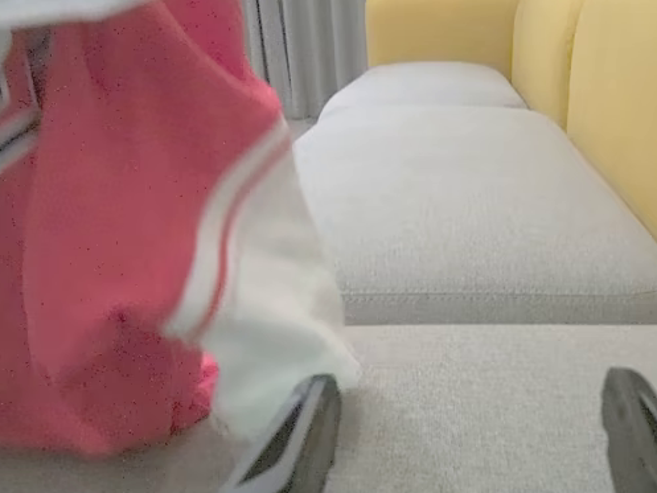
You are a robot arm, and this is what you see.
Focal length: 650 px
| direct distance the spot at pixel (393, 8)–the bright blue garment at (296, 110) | Can't see any bright blue garment. |
